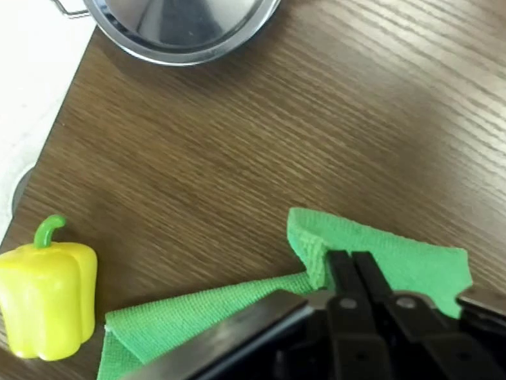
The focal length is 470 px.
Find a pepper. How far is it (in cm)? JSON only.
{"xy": [46, 302], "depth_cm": 23.3}
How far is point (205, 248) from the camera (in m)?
0.259
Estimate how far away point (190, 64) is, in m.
0.223
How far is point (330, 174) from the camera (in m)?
0.250
